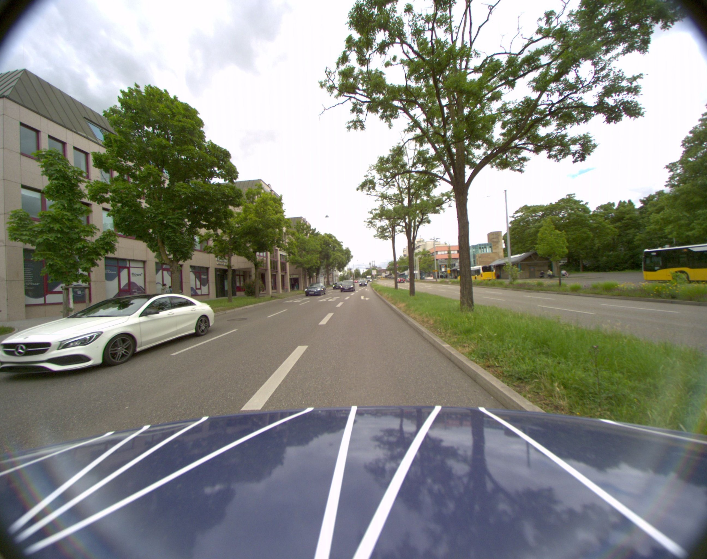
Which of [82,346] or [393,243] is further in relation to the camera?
[393,243]

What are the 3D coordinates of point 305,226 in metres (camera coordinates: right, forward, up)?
(-9.30, 46.85, 10.55)

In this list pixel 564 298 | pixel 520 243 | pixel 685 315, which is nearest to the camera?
pixel 685 315

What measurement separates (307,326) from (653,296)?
58.2 feet

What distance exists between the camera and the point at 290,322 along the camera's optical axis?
1068 cm

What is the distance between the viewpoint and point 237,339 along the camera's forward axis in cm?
786

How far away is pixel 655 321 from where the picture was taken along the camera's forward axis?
26.8 ft

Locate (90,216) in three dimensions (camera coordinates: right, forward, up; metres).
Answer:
(-8.80, 8.25, 2.20)

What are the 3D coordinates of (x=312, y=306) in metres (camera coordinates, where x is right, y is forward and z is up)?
(-2.93, 17.07, -1.66)

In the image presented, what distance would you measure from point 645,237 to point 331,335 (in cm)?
6161

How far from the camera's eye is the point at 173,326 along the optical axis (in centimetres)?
666

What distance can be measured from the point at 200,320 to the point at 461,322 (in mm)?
7936

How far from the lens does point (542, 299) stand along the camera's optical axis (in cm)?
1590

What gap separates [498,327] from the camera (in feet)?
20.1

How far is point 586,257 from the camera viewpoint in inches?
2336

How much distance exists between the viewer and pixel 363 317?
1113 centimetres

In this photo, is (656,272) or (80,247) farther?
(656,272)

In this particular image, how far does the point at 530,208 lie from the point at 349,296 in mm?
37311

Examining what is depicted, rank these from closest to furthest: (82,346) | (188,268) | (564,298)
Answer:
(82,346) → (564,298) → (188,268)

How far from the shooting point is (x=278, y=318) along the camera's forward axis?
1200 cm

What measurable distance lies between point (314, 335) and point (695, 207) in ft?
113

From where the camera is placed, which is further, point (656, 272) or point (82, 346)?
point (656, 272)

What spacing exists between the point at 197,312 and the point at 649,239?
212ft
